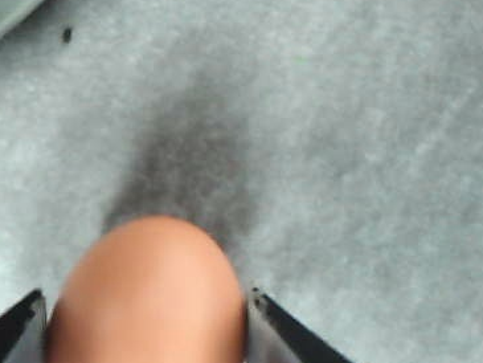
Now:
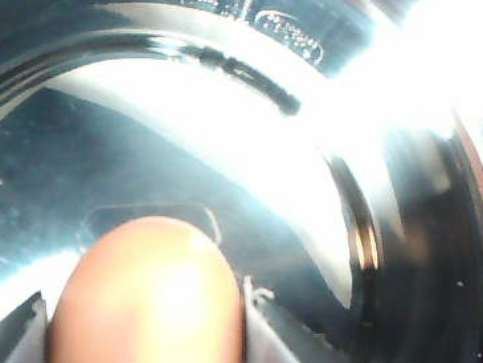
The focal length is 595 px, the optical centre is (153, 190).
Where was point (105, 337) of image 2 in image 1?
moved
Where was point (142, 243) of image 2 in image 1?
moved
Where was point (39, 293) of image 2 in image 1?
on the gripper
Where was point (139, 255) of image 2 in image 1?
moved
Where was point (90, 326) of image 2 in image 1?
moved
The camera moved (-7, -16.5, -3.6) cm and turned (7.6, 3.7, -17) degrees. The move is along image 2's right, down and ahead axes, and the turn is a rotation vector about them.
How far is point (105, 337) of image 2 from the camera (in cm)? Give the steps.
In image 1: it moved, so can't triangulate
Depth ≈ 11.1 cm
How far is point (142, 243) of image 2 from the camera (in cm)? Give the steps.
In image 1: it moved, so can't triangulate
Depth ≈ 12.1 cm
